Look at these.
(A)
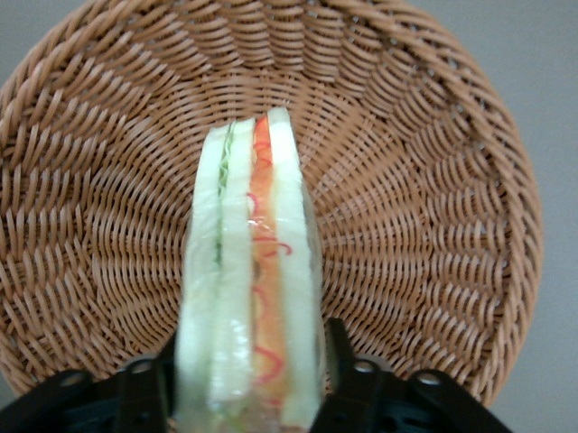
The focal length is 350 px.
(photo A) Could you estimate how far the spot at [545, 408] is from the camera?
Somewhere near 24.6 centimeters.

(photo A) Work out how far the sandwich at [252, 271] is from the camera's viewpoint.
Around 13.1 centimeters.

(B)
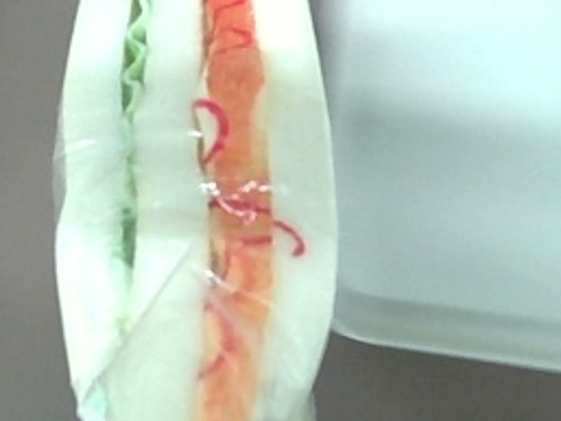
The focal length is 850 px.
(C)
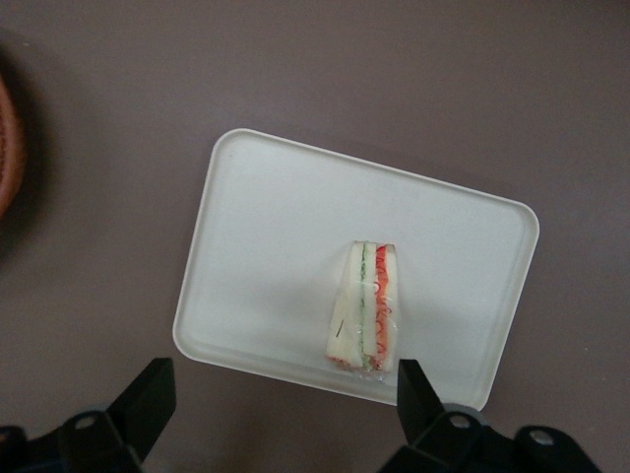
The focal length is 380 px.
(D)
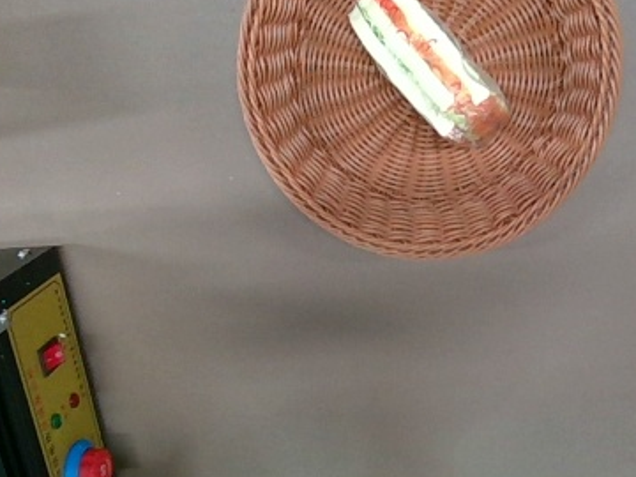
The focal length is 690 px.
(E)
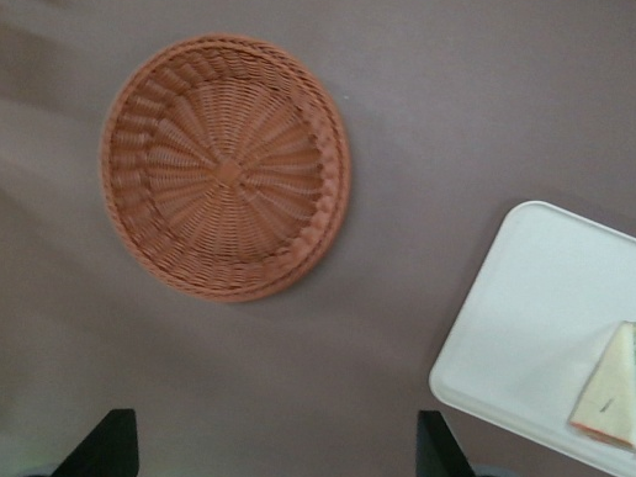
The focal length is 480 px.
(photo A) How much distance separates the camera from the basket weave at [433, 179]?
It's 20.3 centimeters away.

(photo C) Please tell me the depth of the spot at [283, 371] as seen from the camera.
Somewhere near 44.4 centimeters.

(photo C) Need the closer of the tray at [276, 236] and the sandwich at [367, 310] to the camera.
The sandwich, by the look of it.

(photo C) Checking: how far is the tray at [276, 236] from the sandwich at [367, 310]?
They're about 13.2 centimeters apart.

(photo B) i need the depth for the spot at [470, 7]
Depth: 34.2 centimeters.

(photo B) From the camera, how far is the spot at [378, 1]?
It's about 34.4 centimeters away.

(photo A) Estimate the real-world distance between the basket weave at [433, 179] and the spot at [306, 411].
14.5 centimeters or so.

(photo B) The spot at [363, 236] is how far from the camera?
Depth: 37.7 centimeters.

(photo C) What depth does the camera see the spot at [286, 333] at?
The depth is 44.0 centimeters.

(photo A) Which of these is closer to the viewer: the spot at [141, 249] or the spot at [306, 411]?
The spot at [306, 411] is in front.

